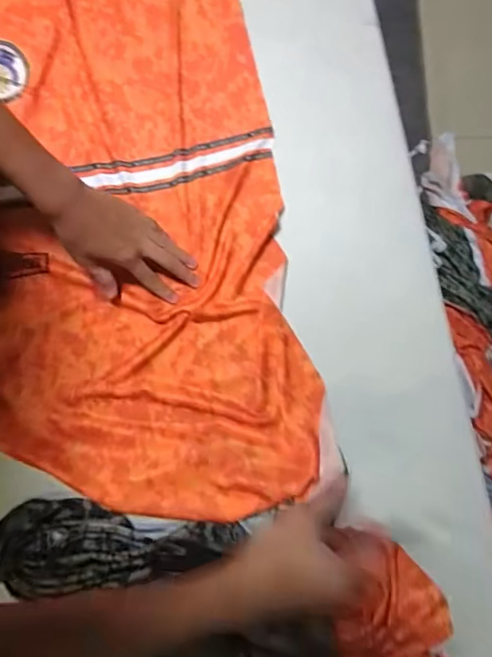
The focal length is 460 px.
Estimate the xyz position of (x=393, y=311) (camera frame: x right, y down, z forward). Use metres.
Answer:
(0.187, -0.026, 0.570)

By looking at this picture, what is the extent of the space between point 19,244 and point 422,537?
56.7cm

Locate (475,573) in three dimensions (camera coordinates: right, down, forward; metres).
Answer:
(0.252, 0.257, 0.535)

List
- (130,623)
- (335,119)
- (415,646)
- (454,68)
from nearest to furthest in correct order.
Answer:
(130,623) < (415,646) < (335,119) < (454,68)

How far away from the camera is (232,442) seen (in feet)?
1.810

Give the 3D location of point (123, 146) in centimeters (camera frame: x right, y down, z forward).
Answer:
(-15.1, -23.0, 56.0)

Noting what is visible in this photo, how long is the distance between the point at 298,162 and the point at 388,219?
165mm

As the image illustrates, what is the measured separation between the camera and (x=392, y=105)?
1.776 feet

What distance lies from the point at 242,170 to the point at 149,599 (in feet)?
1.384

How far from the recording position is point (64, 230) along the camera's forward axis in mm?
461

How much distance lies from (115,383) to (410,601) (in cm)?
39.2

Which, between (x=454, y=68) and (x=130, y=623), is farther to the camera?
(x=454, y=68)

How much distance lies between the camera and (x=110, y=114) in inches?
22.08

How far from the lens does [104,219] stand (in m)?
0.471

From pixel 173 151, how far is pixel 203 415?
317 mm

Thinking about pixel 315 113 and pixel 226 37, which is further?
pixel 315 113

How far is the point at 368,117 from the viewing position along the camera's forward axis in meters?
0.567

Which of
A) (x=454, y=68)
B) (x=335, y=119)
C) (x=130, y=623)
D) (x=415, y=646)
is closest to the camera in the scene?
(x=130, y=623)

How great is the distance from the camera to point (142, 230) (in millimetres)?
511

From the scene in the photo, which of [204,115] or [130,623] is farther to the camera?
[204,115]

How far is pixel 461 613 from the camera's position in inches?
21.22

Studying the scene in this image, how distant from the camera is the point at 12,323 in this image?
1.871 feet

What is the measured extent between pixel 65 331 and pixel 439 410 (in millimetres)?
440
